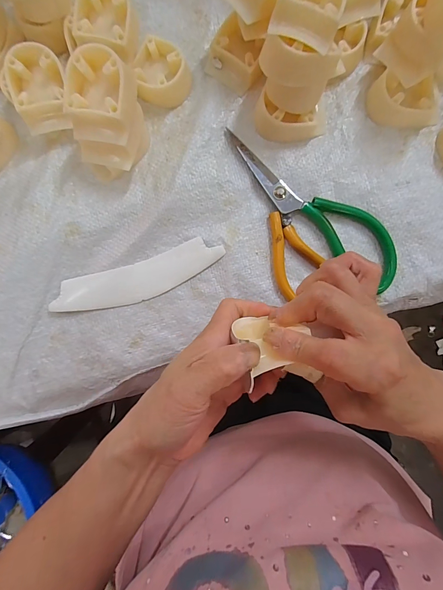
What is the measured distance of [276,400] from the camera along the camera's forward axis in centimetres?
34.5

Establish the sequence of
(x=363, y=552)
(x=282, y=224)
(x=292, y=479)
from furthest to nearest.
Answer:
1. (x=282, y=224)
2. (x=292, y=479)
3. (x=363, y=552)

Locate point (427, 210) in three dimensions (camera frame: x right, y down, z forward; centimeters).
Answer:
(18.2, -7.5, 26.9)

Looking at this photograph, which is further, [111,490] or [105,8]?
[105,8]

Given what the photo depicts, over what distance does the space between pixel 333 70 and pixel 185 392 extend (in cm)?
25.9

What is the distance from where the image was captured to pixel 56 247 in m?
0.269

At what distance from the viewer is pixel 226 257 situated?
27.2 cm

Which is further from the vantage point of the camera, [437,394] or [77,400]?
[77,400]

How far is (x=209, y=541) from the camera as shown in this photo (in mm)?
202

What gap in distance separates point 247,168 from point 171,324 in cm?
15.7

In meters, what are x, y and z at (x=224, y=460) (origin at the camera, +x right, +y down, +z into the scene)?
(0.003, 0.143, 0.263)

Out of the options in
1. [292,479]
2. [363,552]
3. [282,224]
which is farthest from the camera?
[282,224]

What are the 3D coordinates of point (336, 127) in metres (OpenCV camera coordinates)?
(0.105, -0.153, 0.277)

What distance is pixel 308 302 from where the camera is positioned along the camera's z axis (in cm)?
18.0

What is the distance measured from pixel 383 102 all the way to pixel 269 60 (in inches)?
4.32

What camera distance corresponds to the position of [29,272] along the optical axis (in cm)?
26.7

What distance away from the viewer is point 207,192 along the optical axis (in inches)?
10.84

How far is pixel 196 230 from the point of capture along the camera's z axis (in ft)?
0.912

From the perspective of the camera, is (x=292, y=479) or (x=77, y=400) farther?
(x=77, y=400)

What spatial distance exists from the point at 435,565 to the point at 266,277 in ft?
0.695

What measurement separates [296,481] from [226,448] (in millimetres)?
70

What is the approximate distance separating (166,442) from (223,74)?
30.8 centimetres

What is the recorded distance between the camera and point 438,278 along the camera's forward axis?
269 millimetres
